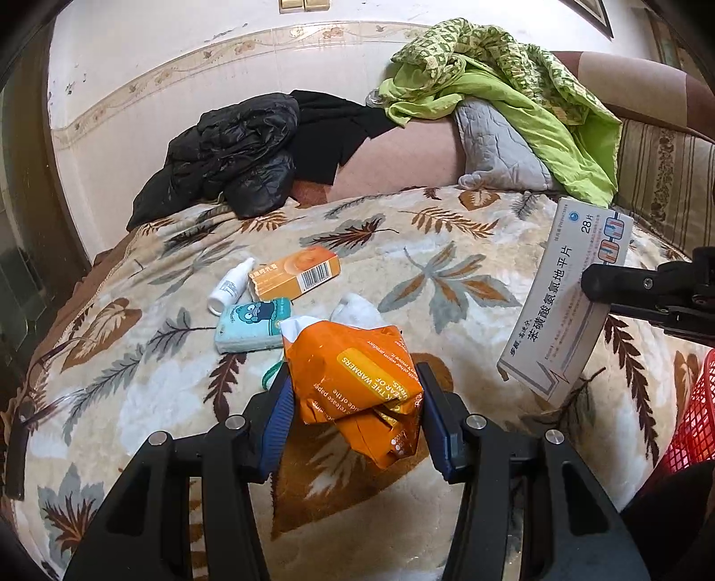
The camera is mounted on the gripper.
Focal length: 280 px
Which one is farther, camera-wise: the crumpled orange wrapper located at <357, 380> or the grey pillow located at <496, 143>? The grey pillow
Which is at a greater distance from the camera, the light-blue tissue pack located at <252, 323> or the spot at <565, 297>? The light-blue tissue pack located at <252, 323>
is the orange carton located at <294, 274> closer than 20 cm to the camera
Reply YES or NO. NO
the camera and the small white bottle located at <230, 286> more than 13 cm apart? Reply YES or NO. YES
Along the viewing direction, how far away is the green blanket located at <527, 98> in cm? Around 49.8 cm
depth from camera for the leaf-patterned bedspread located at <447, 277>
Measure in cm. Around 30.0 cm
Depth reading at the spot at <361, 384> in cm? Around 9.5 cm
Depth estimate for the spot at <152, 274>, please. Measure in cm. Around 38.2 cm
